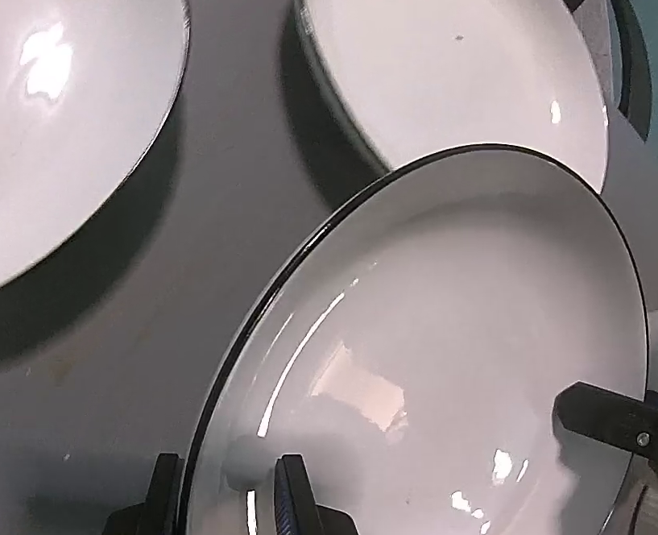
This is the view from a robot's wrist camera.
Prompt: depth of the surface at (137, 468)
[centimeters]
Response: That's 14.2 cm.

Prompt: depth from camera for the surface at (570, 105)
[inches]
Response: It's 7.8 in away.

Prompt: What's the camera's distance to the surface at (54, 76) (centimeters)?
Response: 12.8 cm, roughly.

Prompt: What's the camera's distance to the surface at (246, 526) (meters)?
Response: Roughly 0.108 m.

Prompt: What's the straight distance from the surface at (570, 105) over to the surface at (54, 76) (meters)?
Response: About 0.205 m, straight-line.

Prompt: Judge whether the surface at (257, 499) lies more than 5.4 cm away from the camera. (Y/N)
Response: Y

